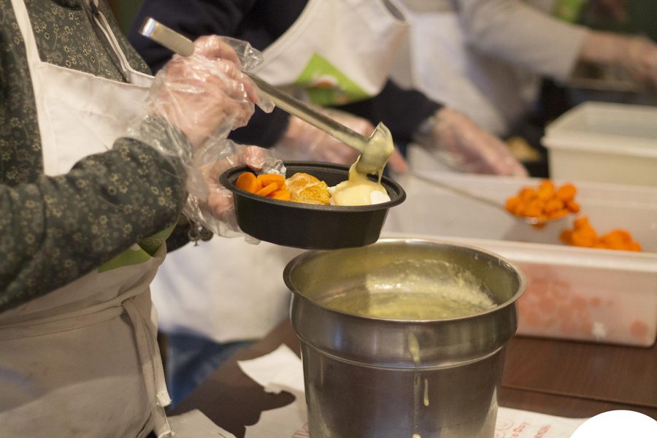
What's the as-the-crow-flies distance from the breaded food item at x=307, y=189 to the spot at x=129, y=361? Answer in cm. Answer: 26.3 cm
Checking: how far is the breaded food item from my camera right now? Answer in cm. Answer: 111.2 cm
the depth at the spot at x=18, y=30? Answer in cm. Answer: 103.0 cm
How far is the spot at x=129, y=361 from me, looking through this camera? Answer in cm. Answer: 112.9 cm
